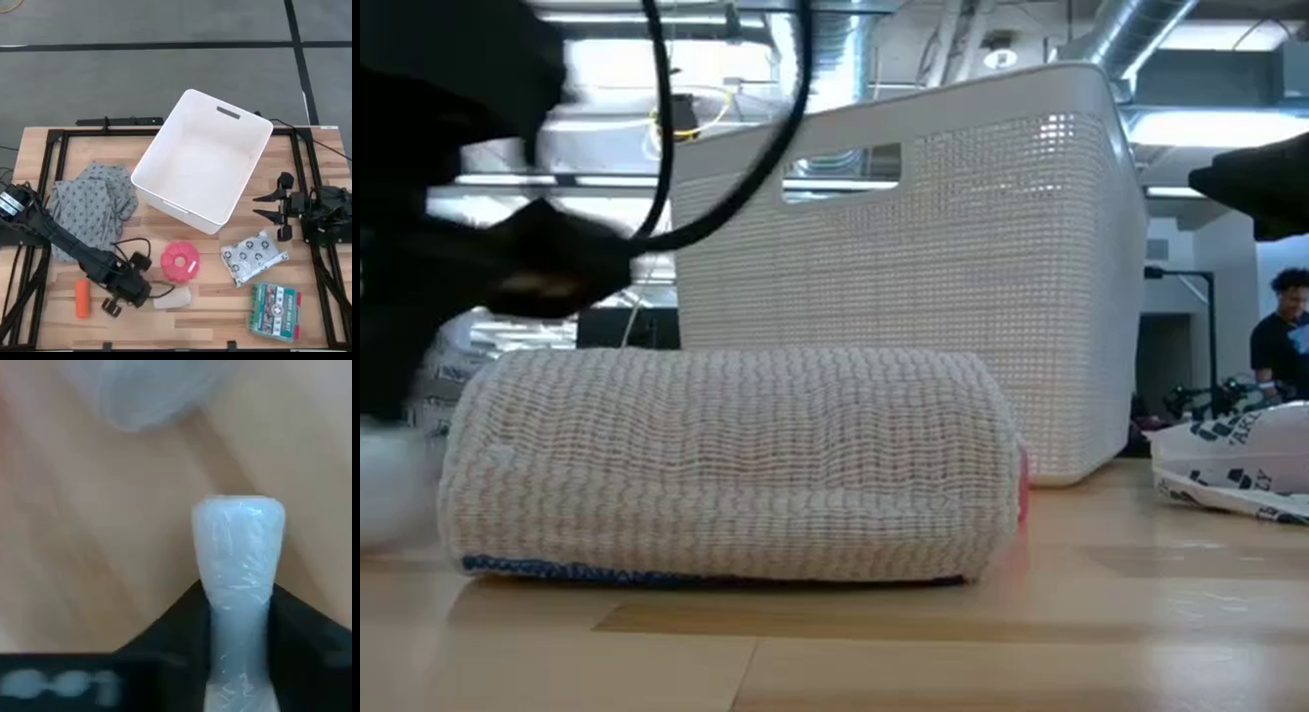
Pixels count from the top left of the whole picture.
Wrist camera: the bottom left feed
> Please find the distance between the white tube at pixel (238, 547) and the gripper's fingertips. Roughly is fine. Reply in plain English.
The distance separating the white tube at pixel (238, 547) from the fingertips is 0.03 m.
